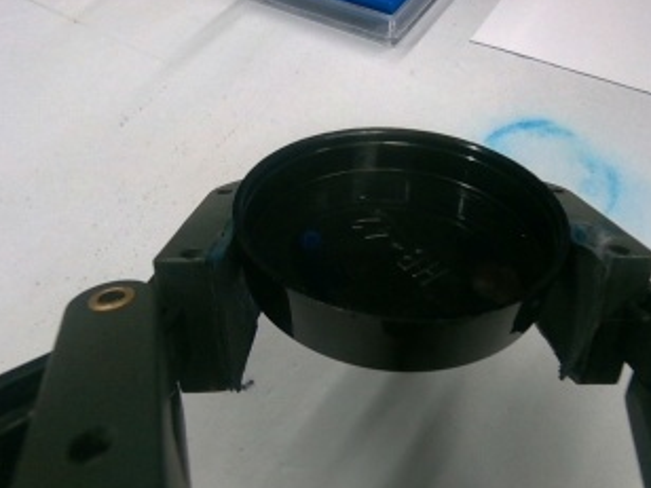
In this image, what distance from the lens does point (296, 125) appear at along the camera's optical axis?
0.182 meters

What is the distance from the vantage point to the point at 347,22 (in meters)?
0.203

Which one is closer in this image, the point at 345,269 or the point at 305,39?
the point at 345,269

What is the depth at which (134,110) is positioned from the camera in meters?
0.202

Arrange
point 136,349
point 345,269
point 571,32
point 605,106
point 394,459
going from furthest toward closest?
1. point 571,32
2. point 605,106
3. point 394,459
4. point 345,269
5. point 136,349

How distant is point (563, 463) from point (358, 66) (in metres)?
0.161

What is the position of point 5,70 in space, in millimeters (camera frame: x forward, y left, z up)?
(234, 154, 84)

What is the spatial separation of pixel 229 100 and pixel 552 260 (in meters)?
0.154

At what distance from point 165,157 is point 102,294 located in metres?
0.119

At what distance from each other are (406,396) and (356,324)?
6.5 centimetres

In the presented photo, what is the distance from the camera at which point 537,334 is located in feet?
0.410

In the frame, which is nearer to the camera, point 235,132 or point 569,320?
point 569,320

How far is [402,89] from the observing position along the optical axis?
0.181 metres

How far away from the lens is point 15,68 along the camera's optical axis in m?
0.233

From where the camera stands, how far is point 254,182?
97 mm

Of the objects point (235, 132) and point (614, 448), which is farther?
point (235, 132)

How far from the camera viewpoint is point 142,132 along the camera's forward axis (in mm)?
195

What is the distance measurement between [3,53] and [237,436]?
0.230 m

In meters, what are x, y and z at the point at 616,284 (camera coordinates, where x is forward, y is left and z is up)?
(0.072, -0.048, -0.007)

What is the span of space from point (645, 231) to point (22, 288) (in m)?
0.206

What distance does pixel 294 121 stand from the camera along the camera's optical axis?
183mm

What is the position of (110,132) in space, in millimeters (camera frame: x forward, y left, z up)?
(198, 89, 47)

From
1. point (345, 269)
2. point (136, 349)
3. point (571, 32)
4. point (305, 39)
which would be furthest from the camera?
point (305, 39)
